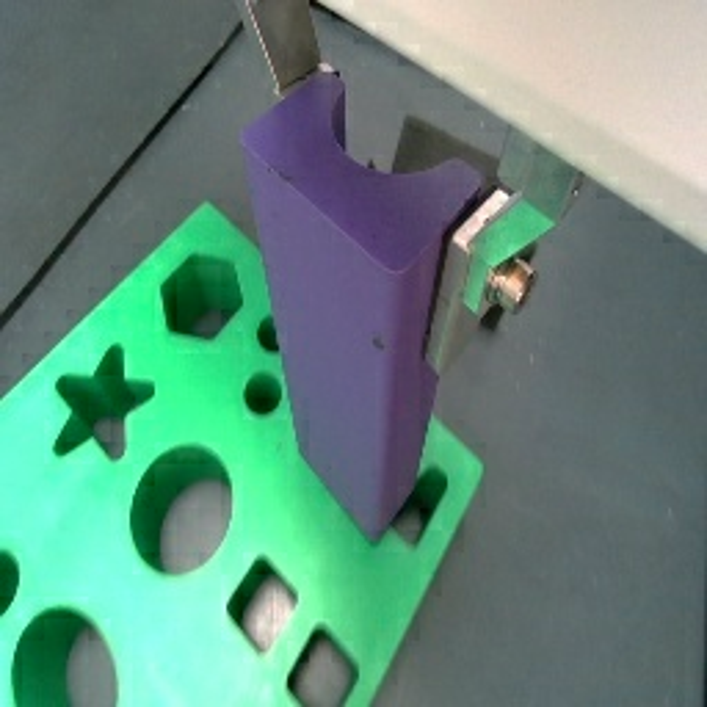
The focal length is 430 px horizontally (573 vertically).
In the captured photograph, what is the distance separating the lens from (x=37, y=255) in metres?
0.322

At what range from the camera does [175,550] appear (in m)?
0.262

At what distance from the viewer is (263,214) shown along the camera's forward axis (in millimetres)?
136

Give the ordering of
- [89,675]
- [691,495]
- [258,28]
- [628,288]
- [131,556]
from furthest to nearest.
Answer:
1. [628,288]
2. [691,495]
3. [89,675]
4. [131,556]
5. [258,28]

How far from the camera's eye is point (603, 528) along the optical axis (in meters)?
0.289

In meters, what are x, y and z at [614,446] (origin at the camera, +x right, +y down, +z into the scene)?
(0.196, 0.049, 0.312)

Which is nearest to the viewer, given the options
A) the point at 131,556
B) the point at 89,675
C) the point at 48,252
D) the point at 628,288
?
the point at 131,556

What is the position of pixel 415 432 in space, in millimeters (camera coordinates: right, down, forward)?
(29, 24, 181)

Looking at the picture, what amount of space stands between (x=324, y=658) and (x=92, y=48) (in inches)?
15.28

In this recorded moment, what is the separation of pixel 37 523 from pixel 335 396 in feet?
0.556

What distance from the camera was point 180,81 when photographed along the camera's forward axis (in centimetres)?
40.5

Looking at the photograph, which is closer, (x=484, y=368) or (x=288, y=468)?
(x=288, y=468)

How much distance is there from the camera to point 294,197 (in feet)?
0.387

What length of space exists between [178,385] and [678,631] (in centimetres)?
32.7

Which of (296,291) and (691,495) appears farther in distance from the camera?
(691,495)

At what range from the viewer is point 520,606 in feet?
0.876

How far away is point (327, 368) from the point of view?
16.1 centimetres

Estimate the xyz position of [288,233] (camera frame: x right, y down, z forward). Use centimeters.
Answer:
(-1.7, -2.8, 13.0)

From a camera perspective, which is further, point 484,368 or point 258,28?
point 484,368

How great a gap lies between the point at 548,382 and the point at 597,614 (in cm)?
12.2

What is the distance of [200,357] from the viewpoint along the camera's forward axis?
0.259m

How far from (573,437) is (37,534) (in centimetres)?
33.6

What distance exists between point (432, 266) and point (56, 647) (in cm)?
24.9
